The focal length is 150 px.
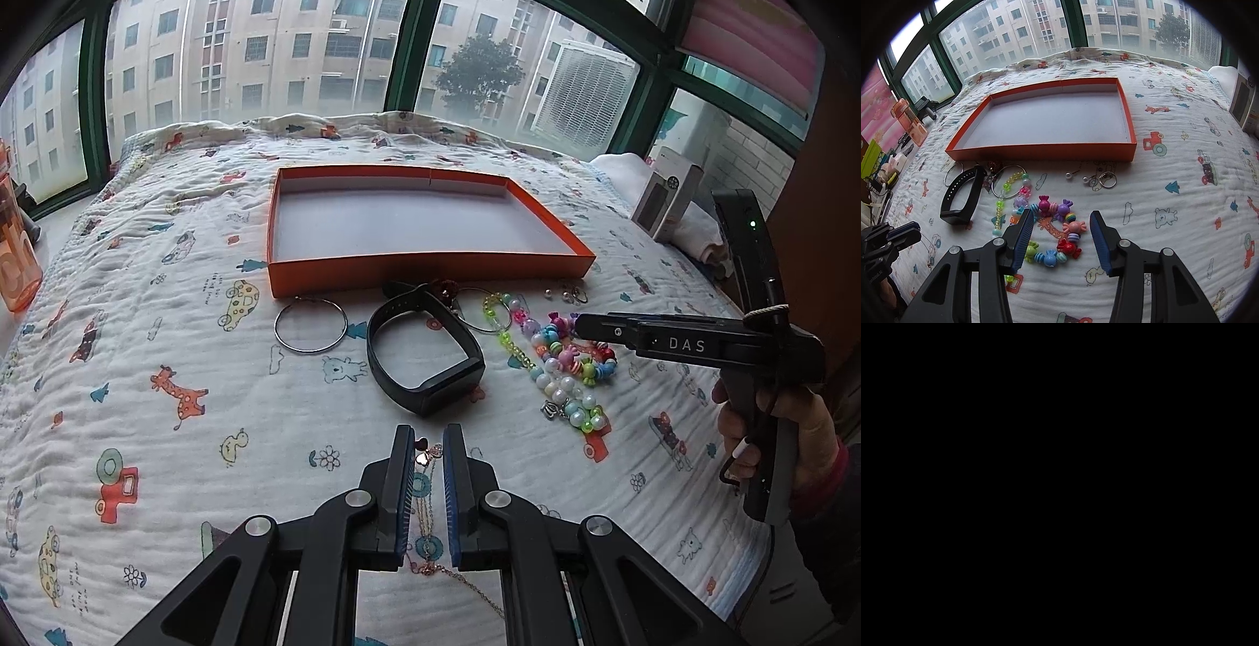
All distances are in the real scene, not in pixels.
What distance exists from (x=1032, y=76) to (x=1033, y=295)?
1.657ft

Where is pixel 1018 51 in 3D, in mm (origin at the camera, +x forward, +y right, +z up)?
(432, -161, 462)

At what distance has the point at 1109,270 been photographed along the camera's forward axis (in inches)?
2.39

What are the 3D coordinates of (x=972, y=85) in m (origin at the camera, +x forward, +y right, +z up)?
(0.488, -0.367, 0.361)

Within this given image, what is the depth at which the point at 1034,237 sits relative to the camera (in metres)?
0.14

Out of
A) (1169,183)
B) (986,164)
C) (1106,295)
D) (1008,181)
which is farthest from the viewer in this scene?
(986,164)

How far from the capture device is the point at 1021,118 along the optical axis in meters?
0.26

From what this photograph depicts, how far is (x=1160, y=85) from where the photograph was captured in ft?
0.84

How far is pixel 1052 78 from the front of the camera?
1.145ft

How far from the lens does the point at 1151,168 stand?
153 mm

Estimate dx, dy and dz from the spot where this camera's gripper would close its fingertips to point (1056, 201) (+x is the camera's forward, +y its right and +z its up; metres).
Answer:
(0.027, -0.005, 0.006)

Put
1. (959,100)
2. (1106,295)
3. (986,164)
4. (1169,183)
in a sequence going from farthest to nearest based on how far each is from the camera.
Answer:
1. (959,100)
2. (986,164)
3. (1169,183)
4. (1106,295)

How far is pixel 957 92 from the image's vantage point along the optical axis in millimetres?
562

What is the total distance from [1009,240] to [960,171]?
8.06 inches

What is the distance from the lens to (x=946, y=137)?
319 millimetres

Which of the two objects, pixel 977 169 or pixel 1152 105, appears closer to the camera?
pixel 977 169

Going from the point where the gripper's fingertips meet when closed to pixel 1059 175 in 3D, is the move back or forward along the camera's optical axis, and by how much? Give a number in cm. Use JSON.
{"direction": "forward", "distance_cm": 4.5}

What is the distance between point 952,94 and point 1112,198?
0.92m

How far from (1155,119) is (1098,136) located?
10.5 cm

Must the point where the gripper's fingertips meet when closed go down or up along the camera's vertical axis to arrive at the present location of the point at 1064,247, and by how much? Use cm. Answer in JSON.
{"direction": "down", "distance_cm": 2.8}

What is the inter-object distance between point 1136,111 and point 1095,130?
0.296 ft

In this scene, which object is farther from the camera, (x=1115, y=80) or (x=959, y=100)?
(x=959, y=100)

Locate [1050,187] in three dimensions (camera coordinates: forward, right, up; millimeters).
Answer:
(167, -12, -17)

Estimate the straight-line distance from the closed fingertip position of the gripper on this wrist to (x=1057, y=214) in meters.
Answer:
0.02

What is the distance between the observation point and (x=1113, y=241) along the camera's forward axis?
0.249ft

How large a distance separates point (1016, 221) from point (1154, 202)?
0.462ft

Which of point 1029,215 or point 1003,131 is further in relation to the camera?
point 1003,131
